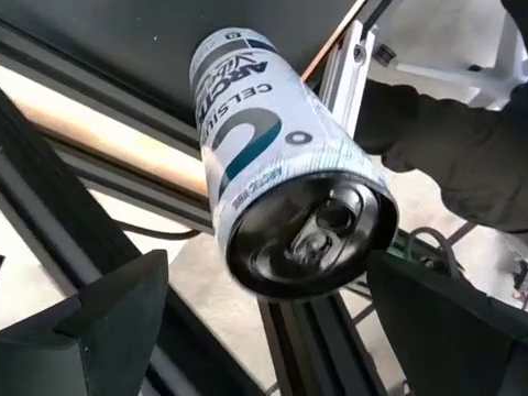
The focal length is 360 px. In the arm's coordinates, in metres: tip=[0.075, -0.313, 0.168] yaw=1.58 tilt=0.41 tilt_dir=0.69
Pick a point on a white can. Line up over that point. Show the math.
White can: at (281, 187)
Spot straight below the gripper: (264, 257)
Offset right in the picture ~ 0.003 m
Offset up in the picture ~ 0.026 m
Picture right, in the arm's axes = (cos(yaw), sin(yaw)) = (cos(1.58), sin(1.58)) = (-0.009, 1.000)
Picture up, in the arm's axes = (-sin(yaw), cos(yaw)) = (-1.000, -0.009)
Move = offset right * picture right + offset up * picture up = 0.003 * (-0.009, 1.000) + 0.026 * (-1.000, -0.009) = (-0.026, 0.003) m
Goal = tip + move = (0.075, -0.313) + (-0.026, 0.003) = (0.049, -0.310) m
Distance to move = sqrt((-0.026)**2 + 0.003**2) = 0.026 m
Already lined up (within 0.02 m)? 0.026 >= 0.02, so no
